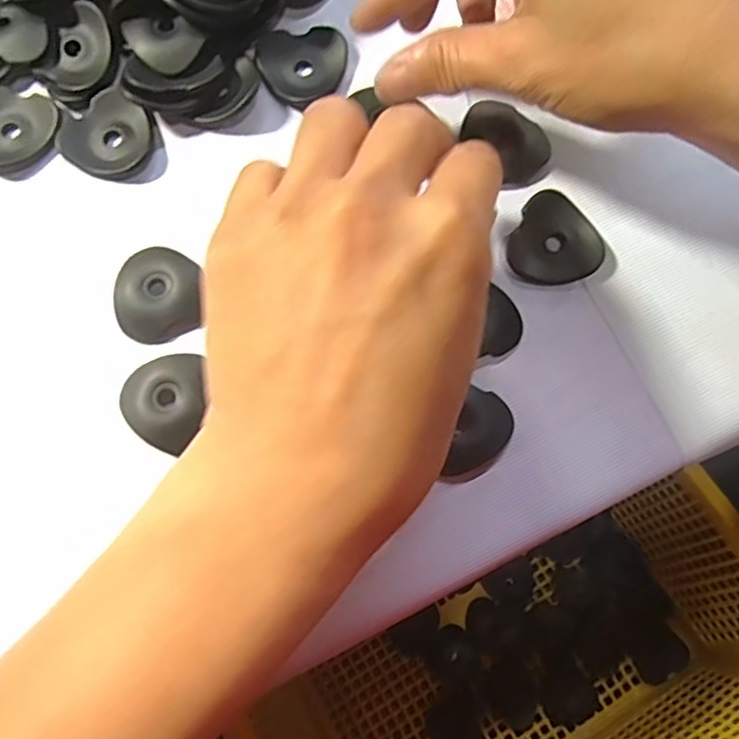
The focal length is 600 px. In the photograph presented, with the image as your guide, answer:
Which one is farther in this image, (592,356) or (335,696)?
(335,696)

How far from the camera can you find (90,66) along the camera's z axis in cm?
23.4

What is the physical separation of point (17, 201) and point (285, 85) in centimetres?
19.1

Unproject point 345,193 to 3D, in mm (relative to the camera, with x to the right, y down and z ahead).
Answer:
(-5, -37, 126)

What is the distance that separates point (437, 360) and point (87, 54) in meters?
0.21

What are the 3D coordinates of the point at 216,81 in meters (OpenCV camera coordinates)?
(-0.060, -0.113, 0.236)

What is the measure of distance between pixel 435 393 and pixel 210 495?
0.181ft

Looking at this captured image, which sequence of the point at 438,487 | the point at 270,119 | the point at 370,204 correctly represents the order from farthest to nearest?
the point at 270,119
the point at 438,487
the point at 370,204

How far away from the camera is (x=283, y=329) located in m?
0.13

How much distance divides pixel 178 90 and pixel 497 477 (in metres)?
0.19

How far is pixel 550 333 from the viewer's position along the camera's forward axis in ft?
0.73

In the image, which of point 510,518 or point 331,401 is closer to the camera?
point 331,401

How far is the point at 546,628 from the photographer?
0.41m

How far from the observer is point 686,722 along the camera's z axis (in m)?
0.35

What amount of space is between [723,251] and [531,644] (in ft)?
0.96

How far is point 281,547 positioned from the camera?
12.9 centimetres

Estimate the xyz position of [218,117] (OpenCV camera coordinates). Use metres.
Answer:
(-0.059, -0.098, 0.234)

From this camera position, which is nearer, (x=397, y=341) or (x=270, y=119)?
(x=397, y=341)

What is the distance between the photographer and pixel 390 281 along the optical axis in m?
0.12

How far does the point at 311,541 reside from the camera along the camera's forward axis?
0.425 ft

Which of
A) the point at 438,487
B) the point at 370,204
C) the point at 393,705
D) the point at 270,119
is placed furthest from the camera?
the point at 393,705

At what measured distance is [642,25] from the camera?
0.509ft

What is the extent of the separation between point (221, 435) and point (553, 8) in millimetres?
145
